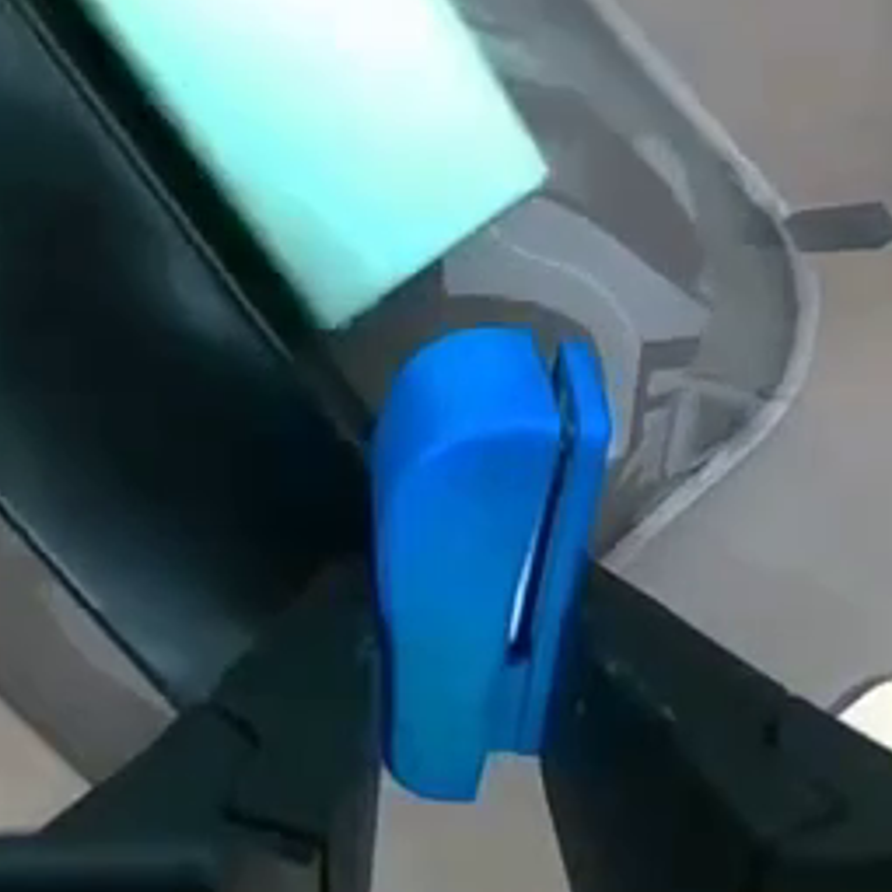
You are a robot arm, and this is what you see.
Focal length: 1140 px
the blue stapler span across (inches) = 0.6
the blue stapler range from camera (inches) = 3.3
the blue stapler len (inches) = 1.4
